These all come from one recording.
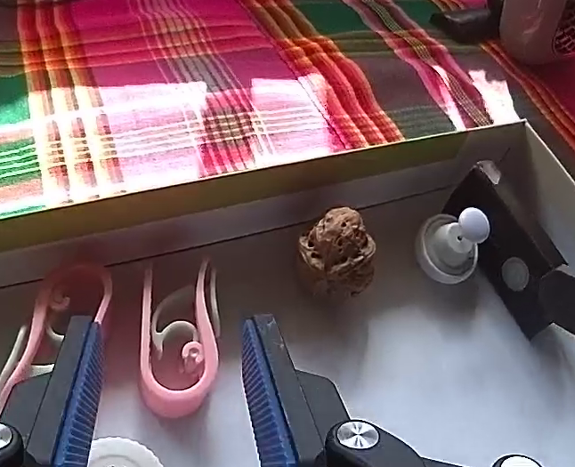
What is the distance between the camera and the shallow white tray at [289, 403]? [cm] ~9.1 cm
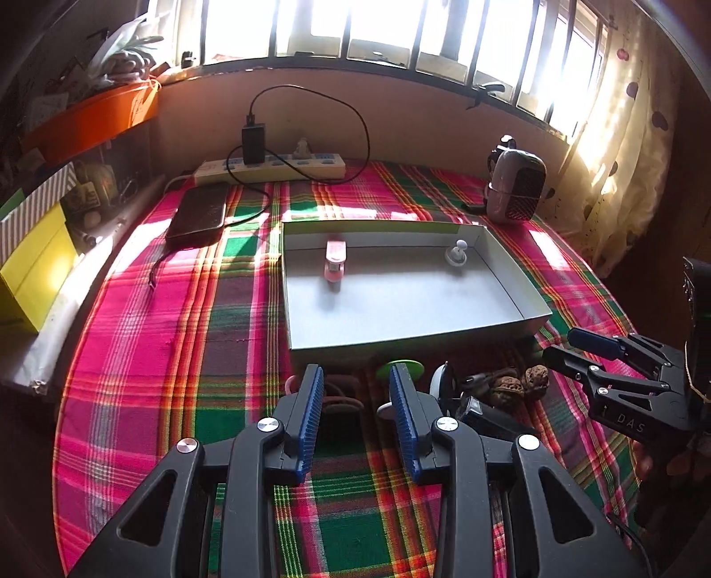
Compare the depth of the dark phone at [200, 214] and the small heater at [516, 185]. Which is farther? the small heater
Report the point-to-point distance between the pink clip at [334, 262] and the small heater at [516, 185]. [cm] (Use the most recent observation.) ~32.4 cm
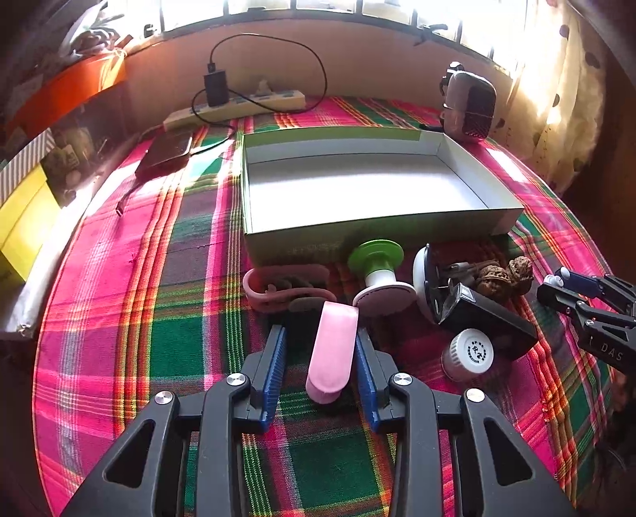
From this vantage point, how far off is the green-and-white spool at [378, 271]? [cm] ~12.6 cm
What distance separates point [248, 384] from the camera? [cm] ~7.6 cm
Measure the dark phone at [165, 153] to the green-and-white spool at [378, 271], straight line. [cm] ~29.1 cm
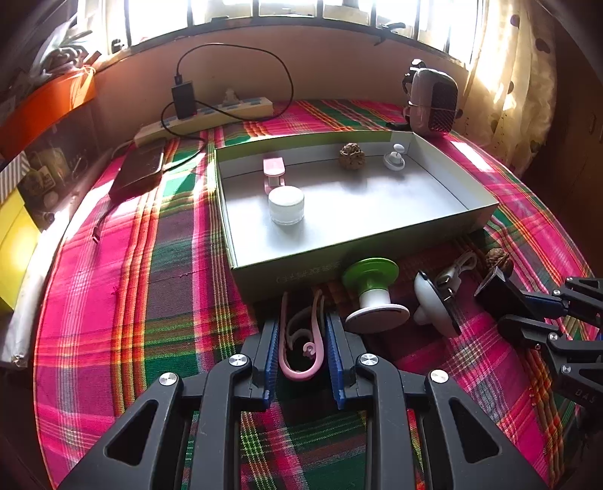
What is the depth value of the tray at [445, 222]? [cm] ~14.1 cm
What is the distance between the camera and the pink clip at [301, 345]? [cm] ~11.5 cm
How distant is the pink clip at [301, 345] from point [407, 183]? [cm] ~20.0 cm
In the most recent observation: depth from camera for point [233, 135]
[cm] ~29.6 cm
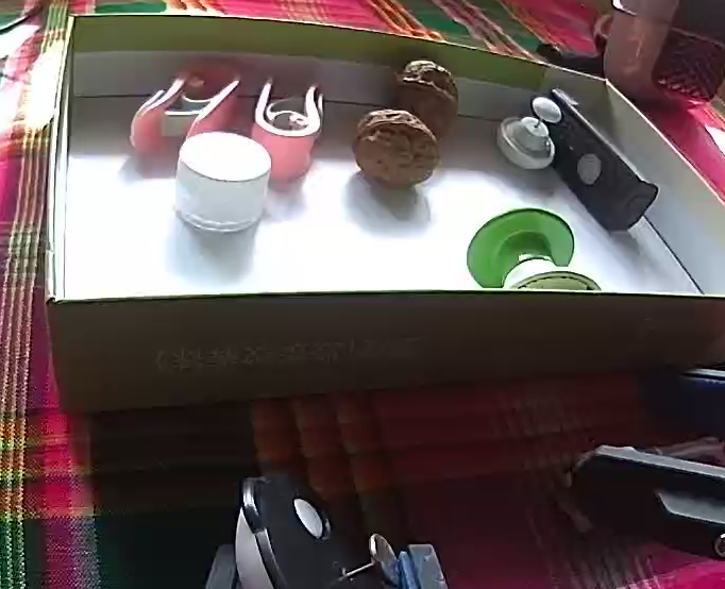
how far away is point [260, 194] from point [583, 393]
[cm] ~11.0 cm
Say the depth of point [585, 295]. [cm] ~15.7 cm
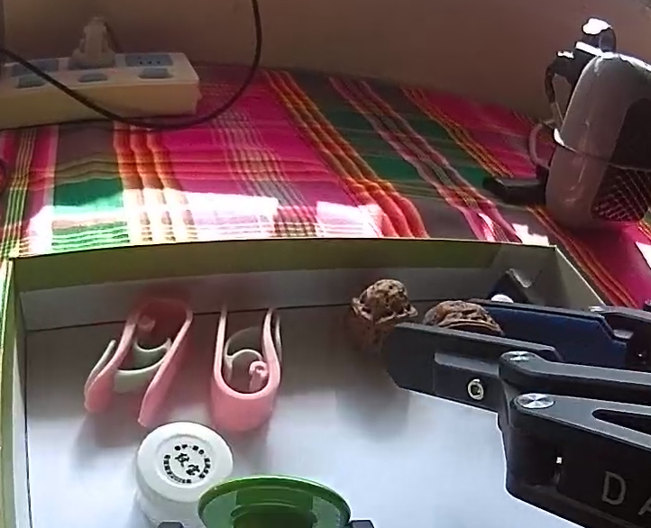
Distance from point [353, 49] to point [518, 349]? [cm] ~44.4 cm
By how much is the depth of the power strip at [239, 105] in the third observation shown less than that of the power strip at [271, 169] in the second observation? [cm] 5.6 cm
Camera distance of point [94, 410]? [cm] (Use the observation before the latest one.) ~13.5 cm
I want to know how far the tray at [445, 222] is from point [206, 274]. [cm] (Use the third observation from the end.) ~17.0 cm
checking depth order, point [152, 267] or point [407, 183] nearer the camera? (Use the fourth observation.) point [152, 267]
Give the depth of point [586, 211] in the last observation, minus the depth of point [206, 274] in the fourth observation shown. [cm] 20.7 cm
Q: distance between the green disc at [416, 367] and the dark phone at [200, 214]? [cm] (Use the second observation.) ~30.5 cm
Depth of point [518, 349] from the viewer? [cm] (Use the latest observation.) ~12.7 cm
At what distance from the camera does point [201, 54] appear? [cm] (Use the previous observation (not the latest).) ~22.8 cm
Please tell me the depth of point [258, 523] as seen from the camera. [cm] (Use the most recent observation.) ~10.0 cm
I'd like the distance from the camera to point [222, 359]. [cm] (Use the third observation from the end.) ~11.3 cm
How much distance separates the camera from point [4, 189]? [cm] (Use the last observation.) ~25.7 cm
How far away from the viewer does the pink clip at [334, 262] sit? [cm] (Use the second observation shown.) ~23.3 cm
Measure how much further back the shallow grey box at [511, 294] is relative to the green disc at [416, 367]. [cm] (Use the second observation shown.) ~10.0 cm
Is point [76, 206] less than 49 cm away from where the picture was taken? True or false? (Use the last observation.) true
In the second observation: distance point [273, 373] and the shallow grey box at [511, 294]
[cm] ~25.5 cm
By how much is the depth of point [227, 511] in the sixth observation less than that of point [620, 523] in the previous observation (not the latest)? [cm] 2.7 cm
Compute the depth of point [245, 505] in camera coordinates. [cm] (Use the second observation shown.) ~4.6 cm
